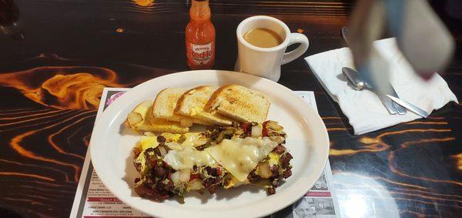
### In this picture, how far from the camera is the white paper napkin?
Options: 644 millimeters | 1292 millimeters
644 millimeters

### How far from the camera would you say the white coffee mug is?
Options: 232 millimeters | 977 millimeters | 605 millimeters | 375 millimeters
605 millimeters

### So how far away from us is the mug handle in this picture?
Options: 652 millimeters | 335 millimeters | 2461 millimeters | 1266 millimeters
652 millimeters

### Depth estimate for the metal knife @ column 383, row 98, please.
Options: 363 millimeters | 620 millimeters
620 millimeters

